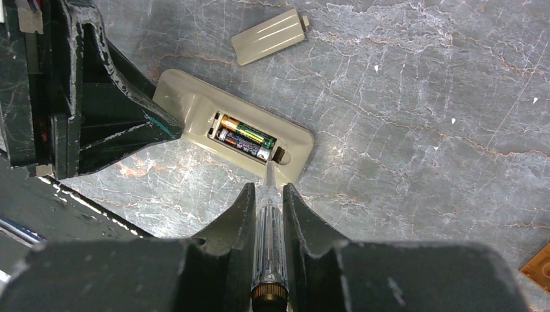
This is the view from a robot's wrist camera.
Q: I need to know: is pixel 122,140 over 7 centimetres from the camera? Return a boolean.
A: true
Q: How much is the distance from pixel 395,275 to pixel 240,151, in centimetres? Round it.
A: 19 centimetres
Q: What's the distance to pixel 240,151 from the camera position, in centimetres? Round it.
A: 22 centimetres
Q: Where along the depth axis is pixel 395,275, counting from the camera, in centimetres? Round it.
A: 3 centimetres
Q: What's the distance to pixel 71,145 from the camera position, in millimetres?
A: 143 millimetres
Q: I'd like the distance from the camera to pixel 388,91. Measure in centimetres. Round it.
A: 22 centimetres
